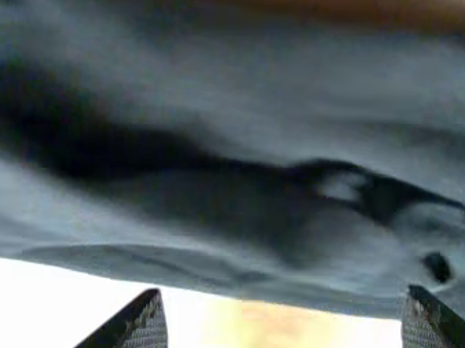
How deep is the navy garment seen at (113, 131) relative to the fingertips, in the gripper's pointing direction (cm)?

Something like 11.9 cm.

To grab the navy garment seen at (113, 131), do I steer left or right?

Hmm, left.

